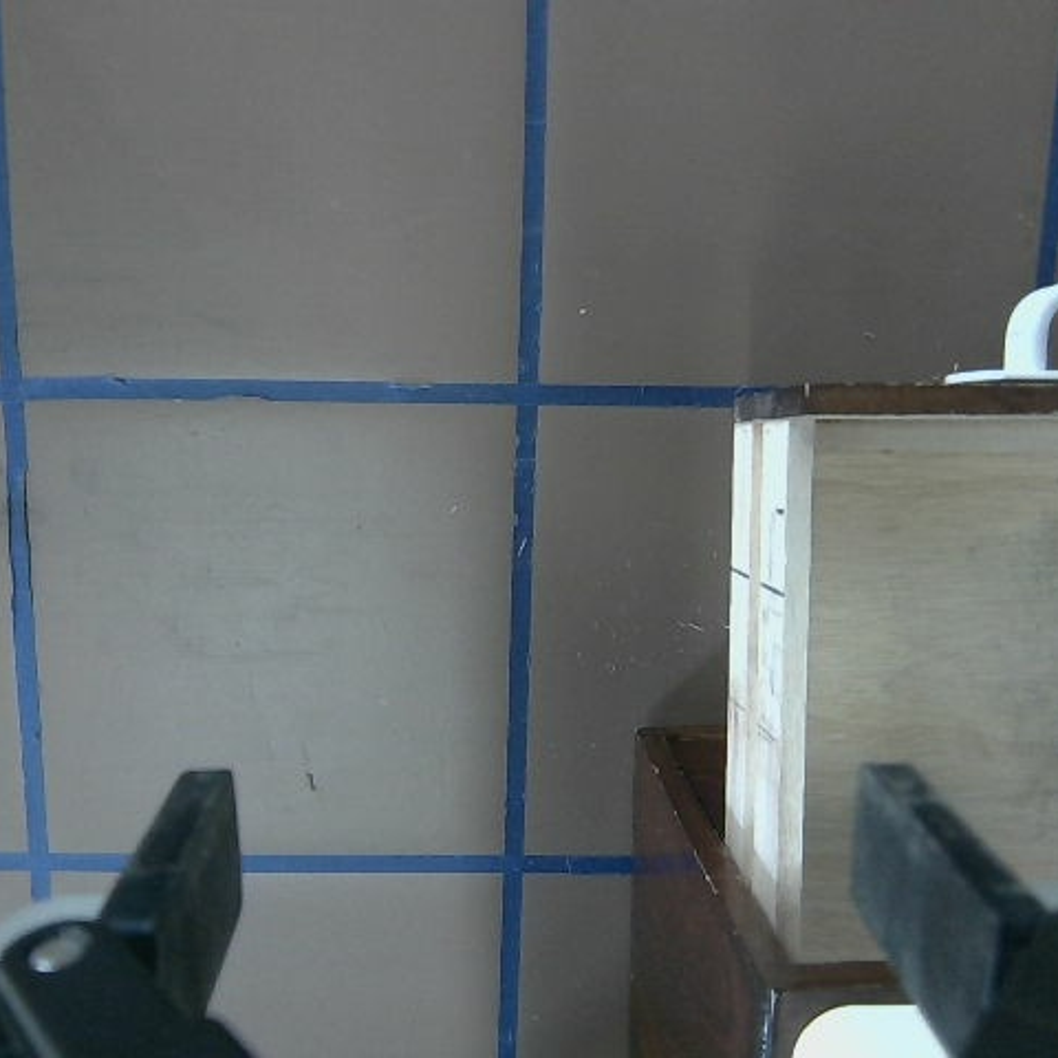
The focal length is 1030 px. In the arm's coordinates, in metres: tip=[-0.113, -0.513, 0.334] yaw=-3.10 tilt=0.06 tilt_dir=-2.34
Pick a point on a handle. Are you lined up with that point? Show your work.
Handle: at (1030, 325)
Going straight down, the gripper lands at: (484, 491)
Offset right in the image ~ 0.176 m
Offset up in the image ~ 0.071 m
Image right, in the arm's axes = (cos(yaw), sin(yaw)) = (cos(-3.10), sin(-3.10)) = (-0.999, -0.042)
Image up, in the arm's axes = (-sin(yaw), cos(yaw)) = (0.042, -0.999)
Move = offset right * image right + offset up * image up = 0.176 * (-0.999, -0.042) + 0.071 * (0.042, -0.999) = (-0.173, -0.078) m
Goal = tip + move = (-0.113, -0.513) + (-0.173, -0.078) = (-0.286, -0.591) m
Distance to move = sqrt((-0.173)**2 + (-0.078)**2) = 0.190 m
Lined up (within 0.02 m)? 0.190 >= 0.02, so no
